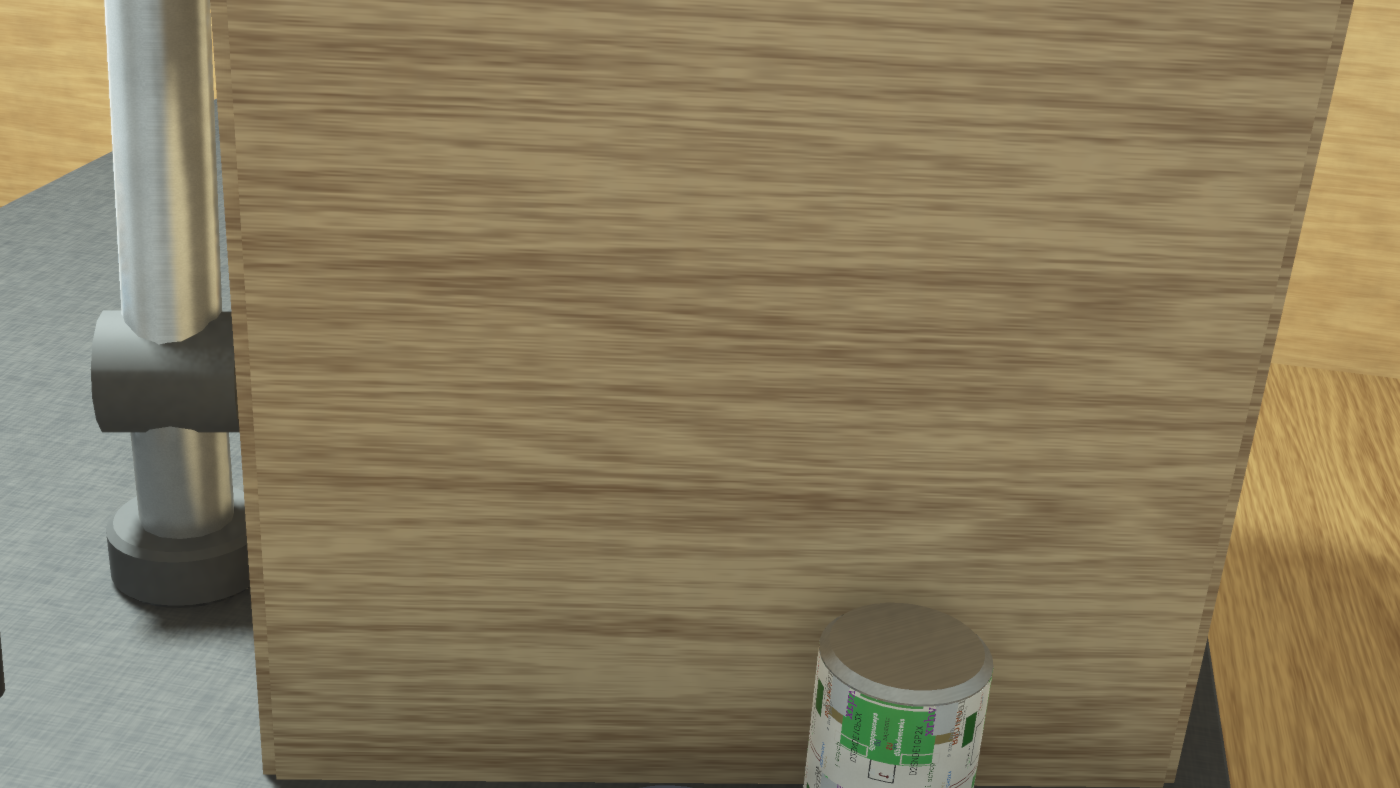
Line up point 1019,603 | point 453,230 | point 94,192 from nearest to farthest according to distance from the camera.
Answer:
point 453,230 → point 1019,603 → point 94,192

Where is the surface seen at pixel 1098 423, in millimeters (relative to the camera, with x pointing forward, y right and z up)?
(691, 172, -13)

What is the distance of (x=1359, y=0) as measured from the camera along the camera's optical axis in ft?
9.438

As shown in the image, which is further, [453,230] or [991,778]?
[991,778]

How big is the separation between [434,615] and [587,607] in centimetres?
6.8

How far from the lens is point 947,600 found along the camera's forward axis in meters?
0.725

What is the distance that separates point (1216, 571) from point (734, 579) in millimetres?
221

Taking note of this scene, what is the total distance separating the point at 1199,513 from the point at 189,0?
540mm

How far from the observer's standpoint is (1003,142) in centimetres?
63.5

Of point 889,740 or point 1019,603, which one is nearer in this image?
point 889,740

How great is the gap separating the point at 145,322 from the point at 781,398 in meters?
0.352

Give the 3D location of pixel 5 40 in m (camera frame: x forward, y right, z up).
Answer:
(3.395, -1.472, 0.749)

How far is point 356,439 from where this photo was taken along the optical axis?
0.673m

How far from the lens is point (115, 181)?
2.678ft

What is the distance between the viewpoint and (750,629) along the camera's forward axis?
72.6 centimetres

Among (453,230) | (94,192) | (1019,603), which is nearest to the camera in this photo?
(453,230)

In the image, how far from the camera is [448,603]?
710 mm

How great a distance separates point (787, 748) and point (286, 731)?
9.13 inches

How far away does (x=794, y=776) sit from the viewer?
0.762 meters

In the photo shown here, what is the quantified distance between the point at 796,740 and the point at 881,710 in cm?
11.0

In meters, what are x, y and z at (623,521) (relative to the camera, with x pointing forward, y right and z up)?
(0.698, -0.033, -0.056)

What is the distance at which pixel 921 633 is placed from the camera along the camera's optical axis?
2.260 ft
